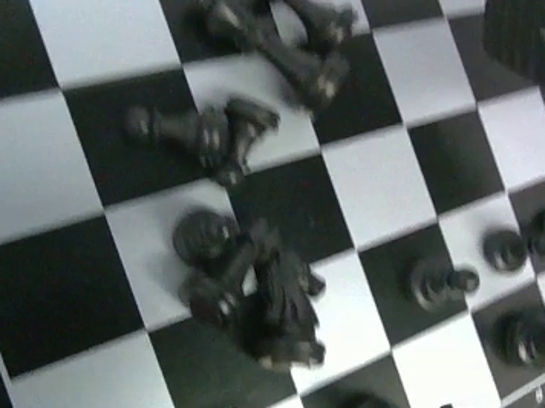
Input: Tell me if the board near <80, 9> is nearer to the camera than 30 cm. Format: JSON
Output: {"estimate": true}
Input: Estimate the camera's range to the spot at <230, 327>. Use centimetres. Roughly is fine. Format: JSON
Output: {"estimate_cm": 16}
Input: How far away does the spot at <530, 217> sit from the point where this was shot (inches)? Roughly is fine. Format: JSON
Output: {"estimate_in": 8}
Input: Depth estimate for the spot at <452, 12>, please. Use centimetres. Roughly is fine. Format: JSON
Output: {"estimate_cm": 21}
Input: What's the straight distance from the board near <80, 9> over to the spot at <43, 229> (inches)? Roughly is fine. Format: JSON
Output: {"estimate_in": 2}
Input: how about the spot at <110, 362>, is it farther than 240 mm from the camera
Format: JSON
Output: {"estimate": false}
